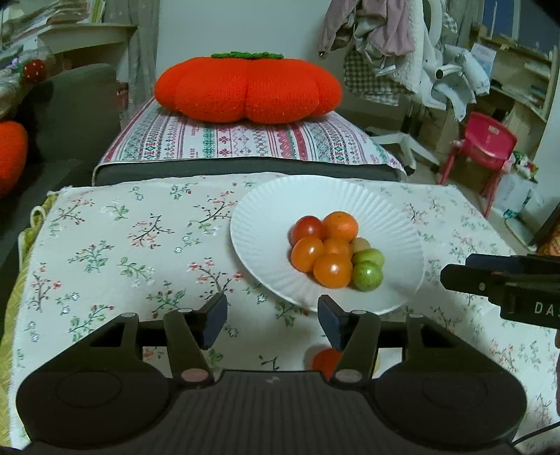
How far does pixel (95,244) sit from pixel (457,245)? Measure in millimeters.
About 509mm, straight-line.

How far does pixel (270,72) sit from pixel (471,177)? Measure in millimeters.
About 1609mm, straight-line.

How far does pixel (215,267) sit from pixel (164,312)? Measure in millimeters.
About 71mm, straight-line.

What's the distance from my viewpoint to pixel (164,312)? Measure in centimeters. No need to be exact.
I'd say 22cm.

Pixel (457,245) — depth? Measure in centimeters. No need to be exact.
About 34cm.

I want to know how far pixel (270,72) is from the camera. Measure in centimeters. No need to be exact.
36cm from the camera.

